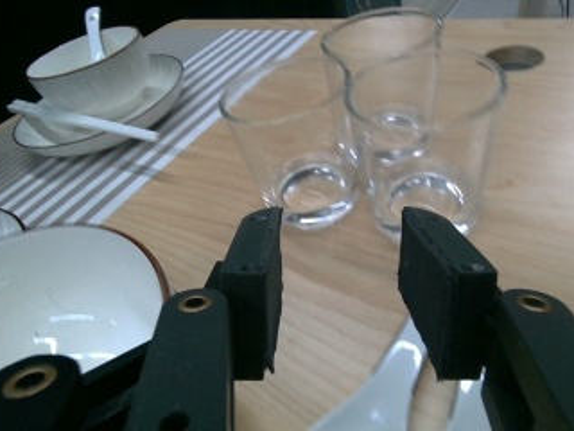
> Which is nearer to us in this shot, point (339, 340) or point (45, 178)?
Point (339, 340).
> Does the gap between the lens and point (382, 307) exceed 40 cm? (Y/N)
N.
> Which is the closer of the two, point (74, 135) or point (291, 410)?
Point (291, 410).
> Point (144, 119) vs point (393, 360): is the first one nearer the camera? (Y/N)
N.
> Tell me the distance between point (74, 135) and point (339, 340).
Around 37 cm.
> Estimate, in the real 3D scene, the distance from point (144, 119) to point (291, 410).
Around 29 cm.
> Please give distance of point (382, 307) from point (45, 178).
Around 35 cm.
